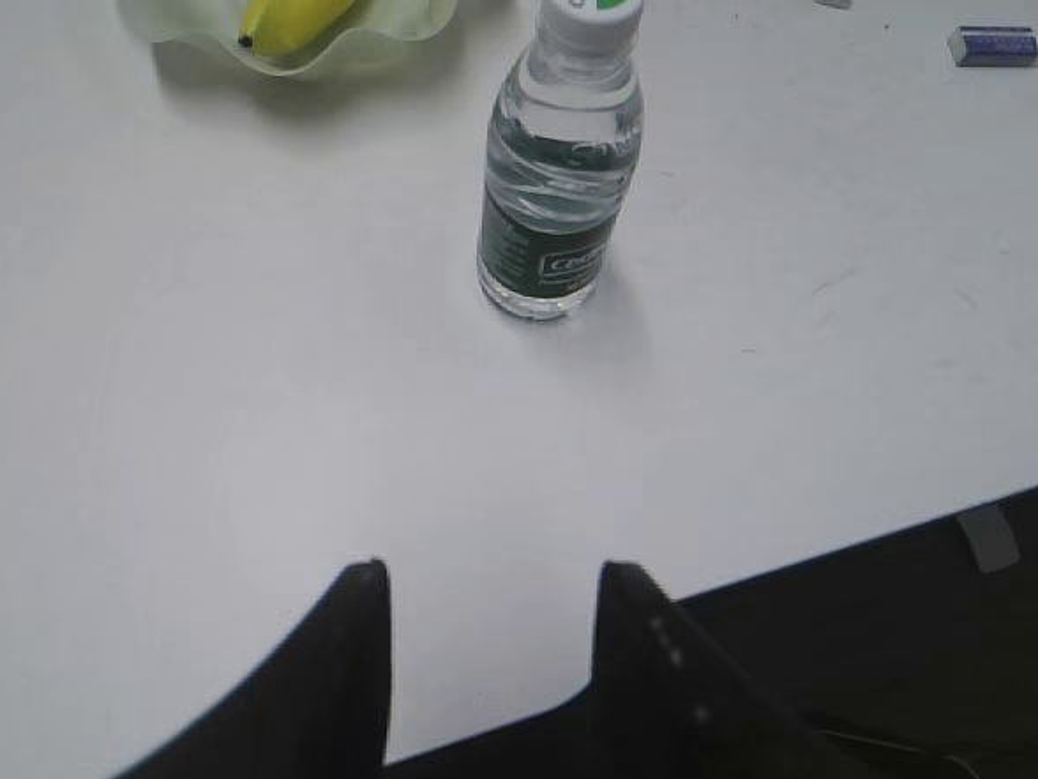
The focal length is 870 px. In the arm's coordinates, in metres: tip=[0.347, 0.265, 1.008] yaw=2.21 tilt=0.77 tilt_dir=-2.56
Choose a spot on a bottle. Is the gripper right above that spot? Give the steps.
Bottle: pixel (562, 168)
Going straight down, the gripper lands at: (445, 718)
Error right in the picture ≈ 0.035 m
Error up in the picture ≈ 0.182 m
Picture right, in the arm's axes = (cos(yaw), sin(yaw)) = (cos(2.21), sin(2.21)) = (-0.597, 0.803)
Picture up, in the arm's axes = (-sin(yaw), cos(yaw)) = (-0.803, -0.597)
Move = error right * picture right + error up * picture up = 0.035 * (-0.597, 0.803) + 0.182 * (-0.803, -0.597) = (-0.167, -0.081) m
New position = tip + move = (0.347, 0.265) + (-0.167, -0.081) = (0.180, 0.184) m
Length of the move = sqrt((-0.167)^2 + (-0.081)^2) = 0.186 m
Lined up (within 0.02 m)? 0.186 >= 0.02, so no
